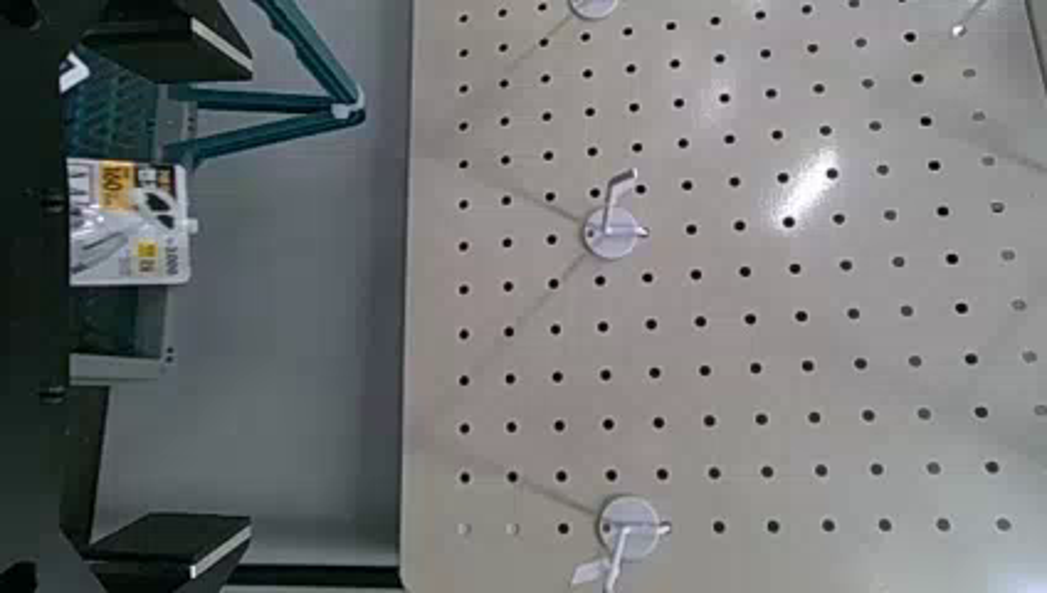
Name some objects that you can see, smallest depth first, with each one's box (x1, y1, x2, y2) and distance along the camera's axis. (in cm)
1. white packaged product: [67, 158, 198, 287], 28.4 cm
2. white plastic hook: [573, 497, 672, 593], 29.8 cm
3. beige pegboard: [403, 0, 1047, 593], 31.8 cm
4. white plastic hook: [583, 168, 649, 259], 33.2 cm

